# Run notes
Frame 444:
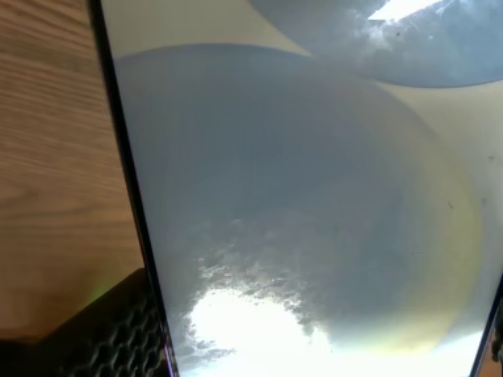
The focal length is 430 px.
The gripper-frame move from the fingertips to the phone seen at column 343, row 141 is 1 centimetre right, 4 centimetres up and 1 centimetre back.
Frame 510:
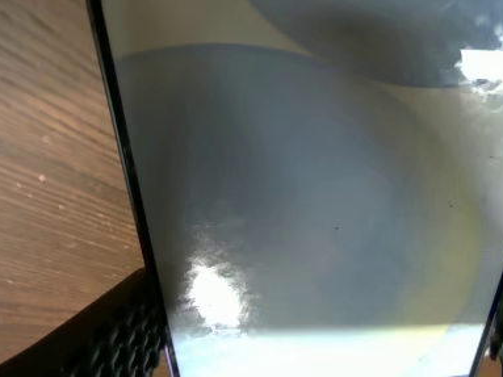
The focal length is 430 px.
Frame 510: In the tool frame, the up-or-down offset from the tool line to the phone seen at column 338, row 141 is 4 centimetres up.
